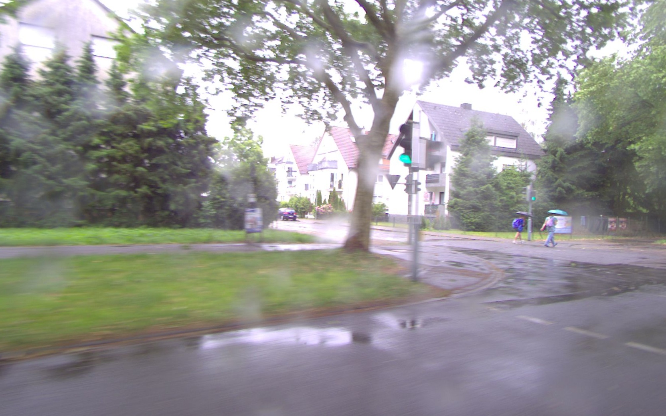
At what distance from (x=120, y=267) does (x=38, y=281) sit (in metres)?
1.46

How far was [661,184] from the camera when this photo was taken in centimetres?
4081

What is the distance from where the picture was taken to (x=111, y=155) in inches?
837

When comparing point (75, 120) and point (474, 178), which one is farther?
point (474, 178)

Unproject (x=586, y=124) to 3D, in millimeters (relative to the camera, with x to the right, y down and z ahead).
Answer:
(19952, -6333, 32244)

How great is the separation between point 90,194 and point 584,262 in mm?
21569

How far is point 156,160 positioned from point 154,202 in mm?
3054

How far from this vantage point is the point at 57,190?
19.4 meters

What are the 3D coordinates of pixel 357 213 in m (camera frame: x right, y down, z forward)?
(0.66, 0.15, 10.83)

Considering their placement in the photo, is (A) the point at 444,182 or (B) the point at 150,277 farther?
(A) the point at 444,182

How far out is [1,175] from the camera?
59.4ft

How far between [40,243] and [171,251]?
13.6 feet

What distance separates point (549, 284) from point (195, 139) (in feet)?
67.4

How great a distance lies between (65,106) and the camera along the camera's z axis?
19.7 m

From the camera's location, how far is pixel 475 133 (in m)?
33.4

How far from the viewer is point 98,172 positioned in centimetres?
2096

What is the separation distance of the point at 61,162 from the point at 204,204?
721 centimetres

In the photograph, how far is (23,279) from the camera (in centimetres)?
607

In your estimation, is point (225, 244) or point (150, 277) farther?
point (225, 244)

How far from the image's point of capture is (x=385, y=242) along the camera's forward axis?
16.6 meters

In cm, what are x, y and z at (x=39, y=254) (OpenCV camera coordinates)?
(-634, 97, 825)

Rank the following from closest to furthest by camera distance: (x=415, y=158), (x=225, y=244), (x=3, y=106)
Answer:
1. (x=415, y=158)
2. (x=225, y=244)
3. (x=3, y=106)

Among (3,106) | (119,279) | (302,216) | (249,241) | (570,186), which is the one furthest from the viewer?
(302,216)
